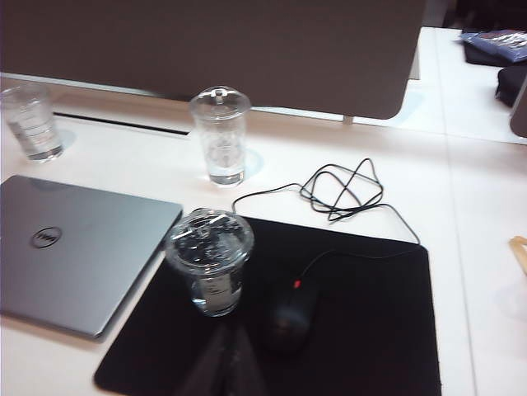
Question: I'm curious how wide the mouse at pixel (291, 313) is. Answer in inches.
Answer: Around 2.0 inches.

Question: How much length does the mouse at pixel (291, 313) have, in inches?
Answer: Around 3.9 inches.

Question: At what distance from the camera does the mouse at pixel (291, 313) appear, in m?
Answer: Around 0.430 meters.

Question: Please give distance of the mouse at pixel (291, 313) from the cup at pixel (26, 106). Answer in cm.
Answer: Around 56.9 centimeters.

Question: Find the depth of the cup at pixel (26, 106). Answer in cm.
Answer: Around 64.5 centimeters.

